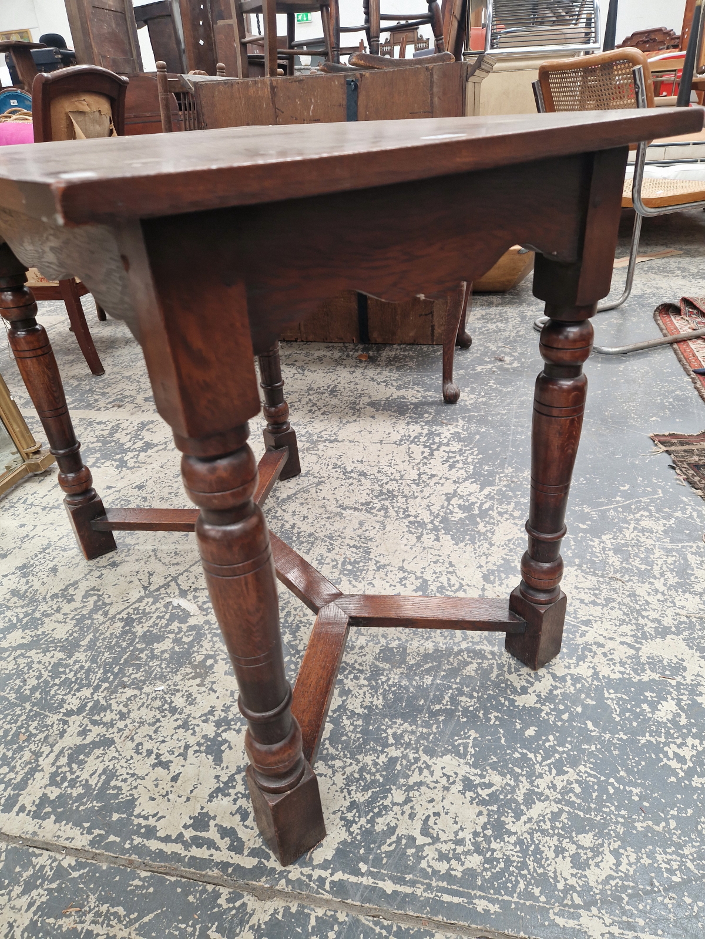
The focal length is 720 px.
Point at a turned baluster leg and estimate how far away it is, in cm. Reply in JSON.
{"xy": [254, 642], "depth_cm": 76.6}
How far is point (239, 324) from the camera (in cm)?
65.3
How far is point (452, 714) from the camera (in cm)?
103.6
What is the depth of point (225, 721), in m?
1.05
